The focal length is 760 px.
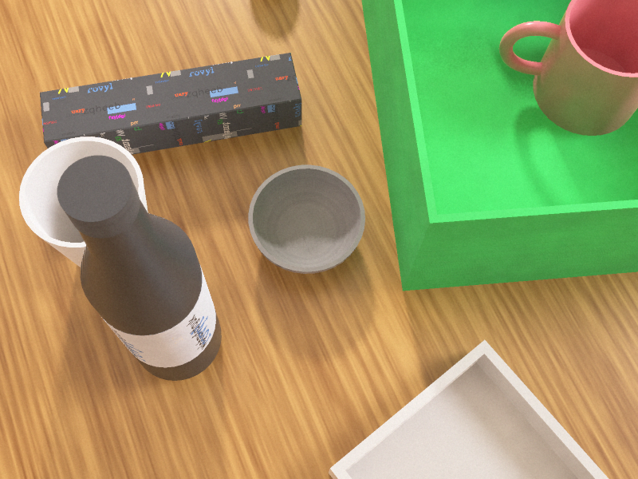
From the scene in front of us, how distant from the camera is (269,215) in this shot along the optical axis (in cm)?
54.9

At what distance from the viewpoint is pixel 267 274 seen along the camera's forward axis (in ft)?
1.776

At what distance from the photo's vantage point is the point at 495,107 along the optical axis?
0.595m

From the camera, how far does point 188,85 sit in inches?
21.83

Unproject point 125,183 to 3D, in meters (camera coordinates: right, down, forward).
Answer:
(-0.078, -0.023, 0.310)

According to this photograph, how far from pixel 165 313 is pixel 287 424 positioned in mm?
155

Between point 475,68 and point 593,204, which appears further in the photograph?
point 475,68

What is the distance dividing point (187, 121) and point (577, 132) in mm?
295

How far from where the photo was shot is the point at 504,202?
564mm

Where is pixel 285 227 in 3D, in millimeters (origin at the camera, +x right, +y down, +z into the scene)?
(-24, -8, 551)

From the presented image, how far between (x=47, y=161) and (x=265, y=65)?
176mm

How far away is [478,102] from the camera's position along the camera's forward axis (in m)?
0.597

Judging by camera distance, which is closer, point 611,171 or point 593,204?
point 593,204

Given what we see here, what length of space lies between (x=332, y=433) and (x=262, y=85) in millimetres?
250

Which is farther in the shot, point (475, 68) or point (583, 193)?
point (475, 68)

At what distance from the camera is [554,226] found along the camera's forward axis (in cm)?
45.1

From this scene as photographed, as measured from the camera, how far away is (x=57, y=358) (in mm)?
515
